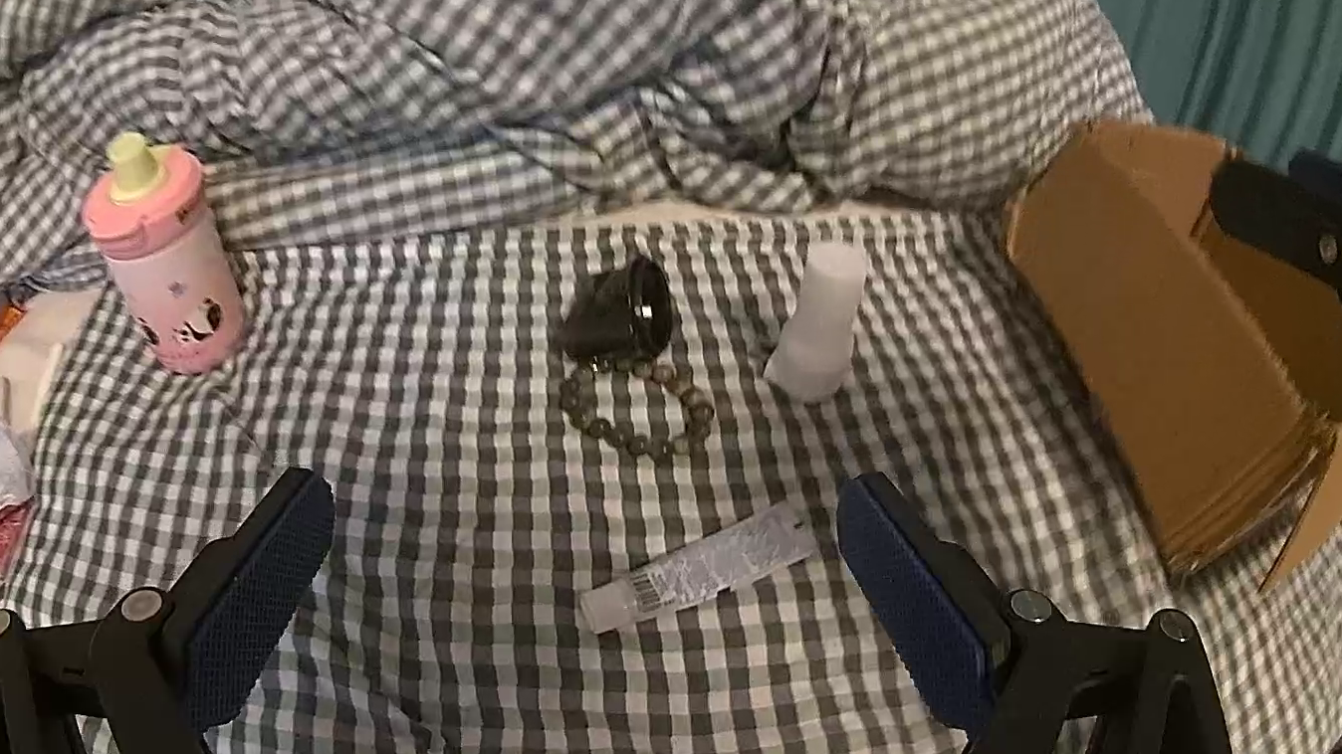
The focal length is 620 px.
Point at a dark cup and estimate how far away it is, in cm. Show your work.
Position in the image: (620, 313)
Opposite edges: (611, 269), (617, 357)
Size in the image = sqrt((617 - 611)^2 + (357 - 269)^2) = 88 px
Actual size ≈ 5.0 cm
Distance from the camera = focal length * actual size / size in the image = 620 * 5.0 / 88 = 35.2 cm
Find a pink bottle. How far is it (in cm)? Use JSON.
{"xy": [150, 224], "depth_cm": 28.0}
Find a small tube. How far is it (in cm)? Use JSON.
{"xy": [737, 556], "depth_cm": 26.5}
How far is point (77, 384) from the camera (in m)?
0.33
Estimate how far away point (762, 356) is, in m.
0.36
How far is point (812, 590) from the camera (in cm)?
25.2
